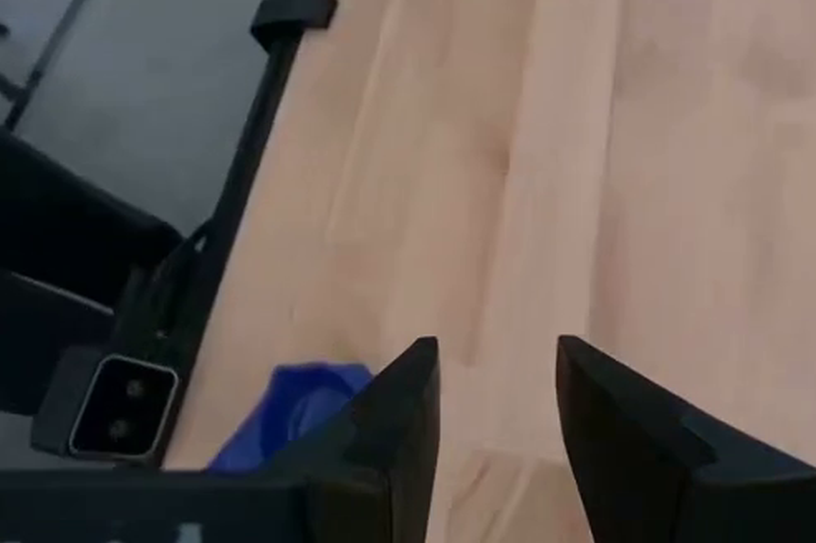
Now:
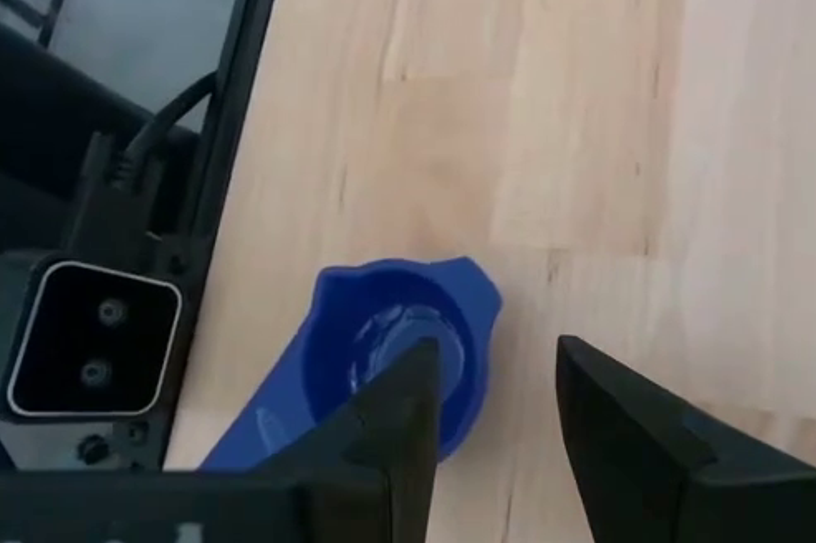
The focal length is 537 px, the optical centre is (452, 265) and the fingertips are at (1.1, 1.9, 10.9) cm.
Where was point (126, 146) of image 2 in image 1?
[153, 275]
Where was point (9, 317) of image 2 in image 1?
[74, 389]
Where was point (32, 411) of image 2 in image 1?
[80, 451]
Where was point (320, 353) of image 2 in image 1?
[269, 420]
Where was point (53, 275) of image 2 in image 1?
[105, 364]
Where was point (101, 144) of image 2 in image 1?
[138, 276]
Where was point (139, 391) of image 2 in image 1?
[144, 441]
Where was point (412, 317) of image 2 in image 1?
[327, 398]
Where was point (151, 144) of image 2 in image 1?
[169, 273]
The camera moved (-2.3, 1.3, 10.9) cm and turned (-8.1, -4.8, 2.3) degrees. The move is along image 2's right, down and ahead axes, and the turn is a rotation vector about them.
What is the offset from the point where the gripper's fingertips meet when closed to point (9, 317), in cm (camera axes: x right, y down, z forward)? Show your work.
In image 1: (74, 389)
Lens distortion: small
With the camera's turn undone = (74, 389) rotated by (8.1, 4.8, -2.3) degrees = (149, 320)
Disparity in x = 149 - 9 = 140 px
Pixels from centre = 149 - 452 = -303 px
Depth = (focal length * move right - pixels from centre * move ahead) / disparity = (537 * (-2.3) - (-303) * 10.9) / 140 = (-1235.1 - (-3302.7)) / 140 = 2067.6 / 140 = 14.8 cm
Right of the camera ≈ -12.4 cm
Down from the camera ≈ 1.4 cm
Offset = (right, down, depth) - fingertips = (-12.4, 1.4, 14.8) - (1.1, 1.9, 10.9) = (-13.5, -0.5, 3.9) cm
If I closed now, would that point be between the fingertips? no
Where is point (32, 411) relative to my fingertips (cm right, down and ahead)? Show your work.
In image 1: (80, 451)
Lens distortion: small
With the camera's turn undone = (80, 451) rotated by (8.1, 4.8, -2.3) degrees = (161, 375)
Disparity in x = 161 - 32 = 129 px
Pixels from centre = 161 - 452 = -291 px
Depth = (focal length * move right - pixels from centre * move ahead) / disparity = (537 * (-2.3) - (-291) * 10.9) / 129 = (-1235.1 - (-3171.9)) / 129 = 1936.8 / 129 = 15.0 cm
Right of the camera ≈ -11.9 cm
Down from the camera ≈ 4.1 cm
Offset = (right, down, depth) - fingertips = (-11.9, 4.1, 15.0) - (1.1, 1.9, 10.9) = (-13.0, 2.2, 4.1) cm
If I closed now, would that point be between the fingertips? no
